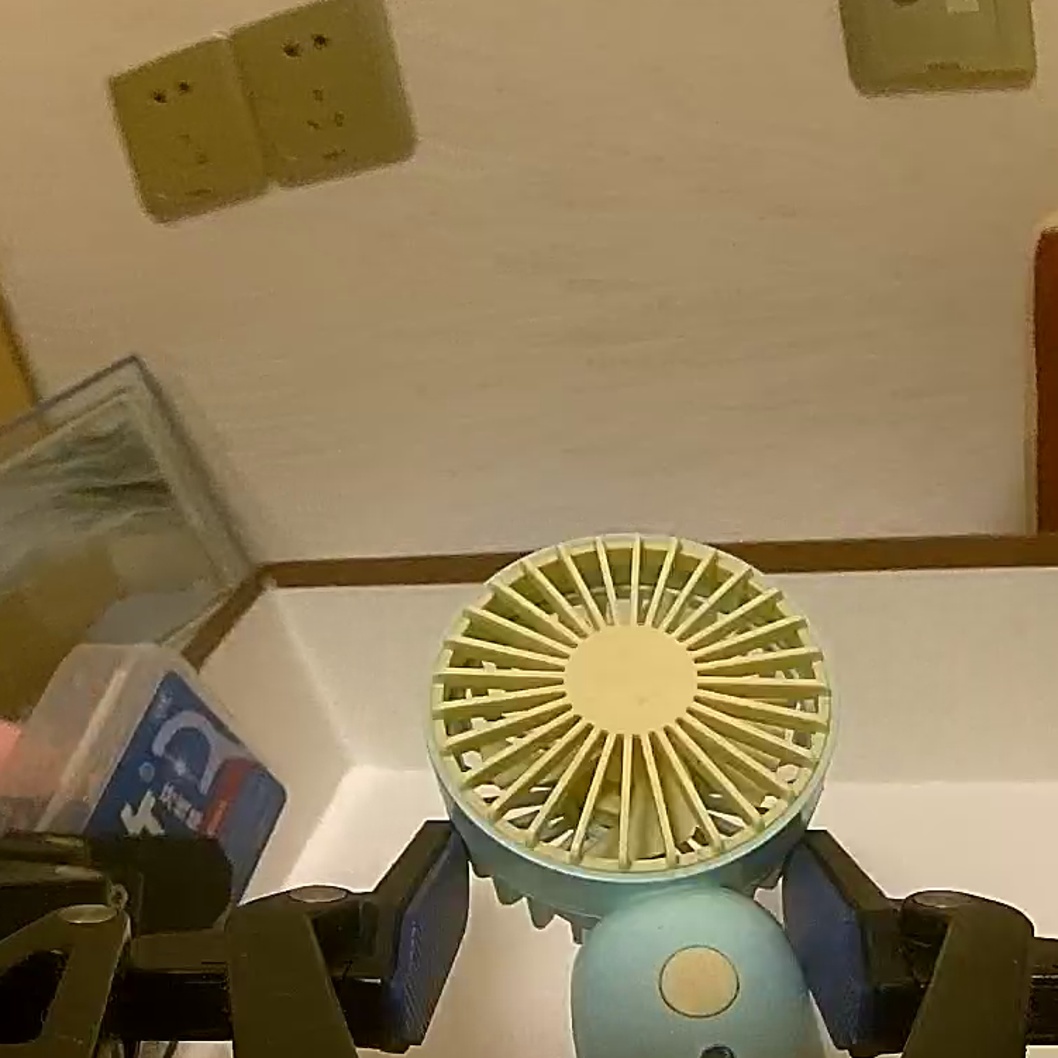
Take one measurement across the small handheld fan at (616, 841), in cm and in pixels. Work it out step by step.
Actual size ~ 4.2 cm
Endpoints: (466, 846), (799, 837)
Size in pixels = sqrt((799 - 466)**2 + (846 - 837)**2) = 333 px
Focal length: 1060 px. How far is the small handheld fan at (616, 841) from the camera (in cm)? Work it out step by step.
Depth = focal length * actual size / size in pixels = 1060 * 4.2 / 333 = 13.4 cm
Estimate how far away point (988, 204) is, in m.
0.443
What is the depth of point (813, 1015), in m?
0.120
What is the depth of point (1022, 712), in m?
0.375
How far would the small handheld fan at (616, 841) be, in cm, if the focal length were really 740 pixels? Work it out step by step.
Depth = focal length * actual size / size in pixels = 740 * 4.2 / 333 = 9.3 cm
